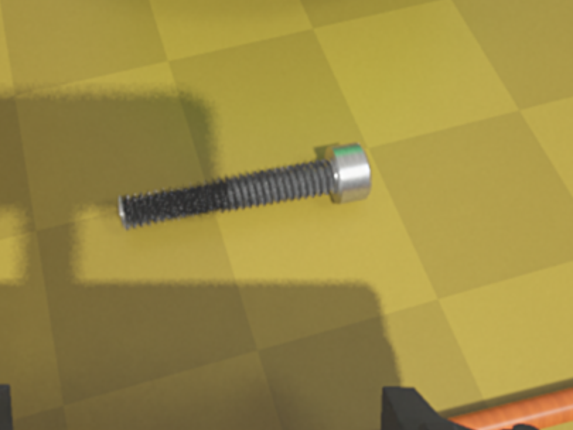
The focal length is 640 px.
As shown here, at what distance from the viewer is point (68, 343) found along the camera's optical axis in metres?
0.18

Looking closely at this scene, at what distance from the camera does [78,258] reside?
195mm

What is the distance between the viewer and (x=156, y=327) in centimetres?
18.6

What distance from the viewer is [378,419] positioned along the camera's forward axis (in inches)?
7.04

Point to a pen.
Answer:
[563,405]

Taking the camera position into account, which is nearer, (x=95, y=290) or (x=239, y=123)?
(x=95, y=290)

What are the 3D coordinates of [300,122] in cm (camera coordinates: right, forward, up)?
(0.5, 22.4, 3.2)

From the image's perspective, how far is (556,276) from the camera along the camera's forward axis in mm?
203

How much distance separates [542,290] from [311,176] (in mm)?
77

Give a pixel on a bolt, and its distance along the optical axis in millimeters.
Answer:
(258,188), 195 millimeters

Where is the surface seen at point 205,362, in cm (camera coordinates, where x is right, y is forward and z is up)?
(-2.3, 18.2, -4.3)

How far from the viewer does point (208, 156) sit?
8.47 inches

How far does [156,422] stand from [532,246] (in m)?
0.13

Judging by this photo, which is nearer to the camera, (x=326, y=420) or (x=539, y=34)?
(x=326, y=420)

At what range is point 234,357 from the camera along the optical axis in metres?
0.18

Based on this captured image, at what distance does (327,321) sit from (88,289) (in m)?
0.07

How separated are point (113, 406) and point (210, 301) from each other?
0.04m

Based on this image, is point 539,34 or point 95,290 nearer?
point 95,290

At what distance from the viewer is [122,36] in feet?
0.78
